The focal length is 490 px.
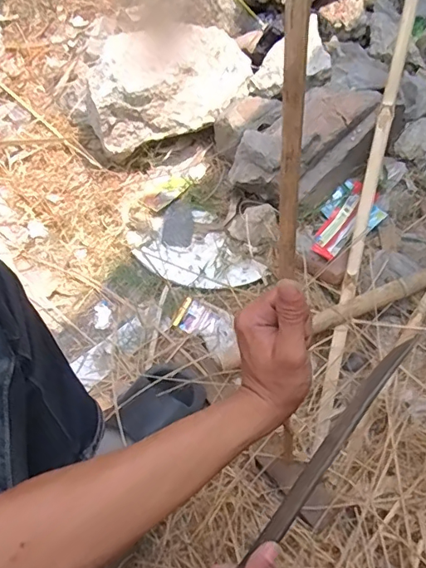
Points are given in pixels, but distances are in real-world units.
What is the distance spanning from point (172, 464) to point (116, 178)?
79.7 centimetres

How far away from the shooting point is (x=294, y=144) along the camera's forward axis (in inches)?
10.96

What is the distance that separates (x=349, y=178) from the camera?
0.992 meters

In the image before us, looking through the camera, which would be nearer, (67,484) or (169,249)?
(67,484)

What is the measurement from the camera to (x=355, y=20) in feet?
3.766

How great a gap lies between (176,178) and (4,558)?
0.828 metres

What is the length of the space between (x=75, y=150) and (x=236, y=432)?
885mm

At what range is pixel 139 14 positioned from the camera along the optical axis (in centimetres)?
136.9

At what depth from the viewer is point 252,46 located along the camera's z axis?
110.6cm

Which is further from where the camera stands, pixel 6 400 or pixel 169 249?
pixel 169 249

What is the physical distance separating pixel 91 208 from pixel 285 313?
2.454 ft

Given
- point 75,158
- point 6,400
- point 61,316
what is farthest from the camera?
point 75,158

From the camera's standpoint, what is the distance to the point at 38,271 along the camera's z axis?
969mm

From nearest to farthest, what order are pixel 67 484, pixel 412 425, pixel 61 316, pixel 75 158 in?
pixel 67 484, pixel 412 425, pixel 61 316, pixel 75 158

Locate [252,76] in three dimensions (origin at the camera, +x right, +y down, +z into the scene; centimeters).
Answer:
(8.4, -44.8, 104.4)

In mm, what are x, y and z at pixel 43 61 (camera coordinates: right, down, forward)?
(-437, -575, 1241)

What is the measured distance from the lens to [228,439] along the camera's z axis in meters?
0.399

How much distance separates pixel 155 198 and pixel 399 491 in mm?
702

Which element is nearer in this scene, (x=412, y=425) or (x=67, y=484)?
(x=67, y=484)

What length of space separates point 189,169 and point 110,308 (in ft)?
1.140

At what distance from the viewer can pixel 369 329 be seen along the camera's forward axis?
832 mm

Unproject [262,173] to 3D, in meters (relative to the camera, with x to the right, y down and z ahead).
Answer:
(0.092, -0.204, 0.901)

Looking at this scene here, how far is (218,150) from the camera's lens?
3.328ft
